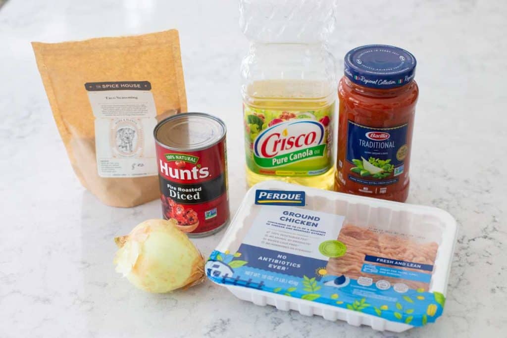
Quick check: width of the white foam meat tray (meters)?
Width-wise, the white foam meat tray comes in at 0.131 m.
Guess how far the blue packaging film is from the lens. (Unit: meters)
Relative to the camera, the blue packaging film sits at a depth of 0.902 m.
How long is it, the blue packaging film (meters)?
Lengthwise, the blue packaging film comes in at around 0.226 m.
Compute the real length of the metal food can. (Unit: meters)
The estimated length of the metal food can is 0.127 m.
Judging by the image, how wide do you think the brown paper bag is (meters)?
To fit around the brown paper bag, the fingers should spread 0.181 m.
